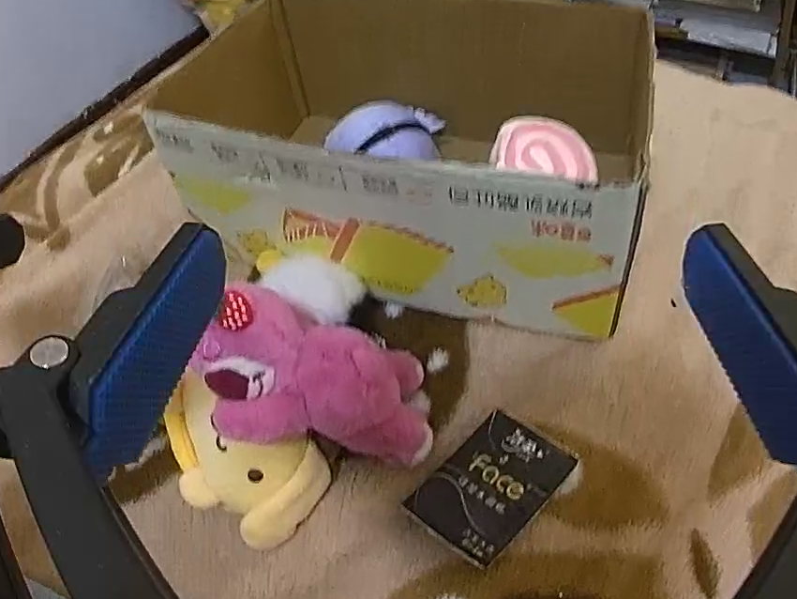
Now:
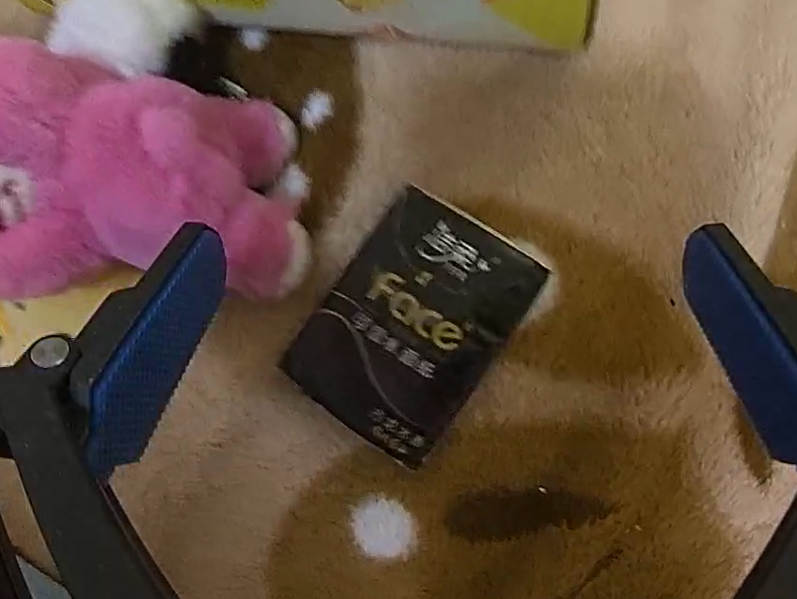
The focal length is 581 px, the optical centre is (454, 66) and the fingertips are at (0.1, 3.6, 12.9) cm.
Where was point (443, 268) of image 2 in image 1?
[516, 454]
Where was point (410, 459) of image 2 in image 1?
[483, 560]
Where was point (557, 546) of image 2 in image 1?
out of view
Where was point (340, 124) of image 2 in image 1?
[453, 370]
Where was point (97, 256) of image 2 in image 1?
[305, 425]
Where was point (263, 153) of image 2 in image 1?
[407, 381]
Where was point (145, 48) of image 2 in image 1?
[337, 308]
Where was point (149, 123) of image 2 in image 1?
[360, 356]
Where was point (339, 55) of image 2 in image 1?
[454, 329]
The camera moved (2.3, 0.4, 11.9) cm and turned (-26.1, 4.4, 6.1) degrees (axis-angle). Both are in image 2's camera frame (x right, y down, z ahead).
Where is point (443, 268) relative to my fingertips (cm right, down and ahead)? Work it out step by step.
Same point in image 1: (516, 454)
Lens distortion: too large to triangulate
Depth ≈ 14.0 cm
Right of the camera ≈ -0.3 cm
Down from the camera ≈ 5.1 cm
Offset = (right, down, depth) - fingertips = (-0.3, 5.1, 14.0) - (0.1, 3.6, 12.9) = (-0.4, 1.5, 1.1) cm
Between the fingers? maybe
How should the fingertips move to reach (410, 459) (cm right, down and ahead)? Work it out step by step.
Same point in image 1: (483, 560)
Lens distortion: too large to triangulate
Depth ≈ 11.8 cm
Right of the camera ≈ -1.1 cm
Down from the camera ≈ 9.6 cm
Offset = (right, down, depth) - fingertips = (-1.1, 9.6, 11.8) - (0.1, 3.6, 12.9) = (-1.2, 6.0, -1.1) cm
Between the fingers? no
